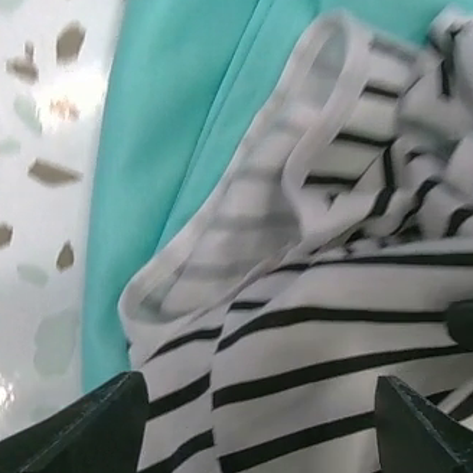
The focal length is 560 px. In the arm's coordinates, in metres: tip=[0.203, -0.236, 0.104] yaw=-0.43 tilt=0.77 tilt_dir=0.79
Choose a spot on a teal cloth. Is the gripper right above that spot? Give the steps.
Teal cloth: at (218, 15)
Going straight down, the gripper lands at: (248, 376)
Offset right in the image ~ 0.005 m, after correcting for the viewing angle (in raw pixels, the point is left of the landing spot)
Offset up in the image ~ 0.118 m
Image right, in the arm's axes = (cos(yaw), sin(yaw)) = (cos(-0.43), sin(-0.43)) = (0.909, -0.417)
Image up, in the arm's axes = (-sin(yaw), cos(yaw)) = (0.417, 0.909)
Move = offset right * image right + offset up * image up = 0.005 * (0.909, -0.417) + 0.118 * (0.417, 0.909) = (0.054, 0.105) m
Goal = tip + move = (0.203, -0.236) + (0.054, 0.105) = (0.257, -0.131) m
Length of the move = sqrt(0.054**2 + 0.105**2) = 0.118 m
Lined up (within 0.02 m)? 0.118 >= 0.02, so no
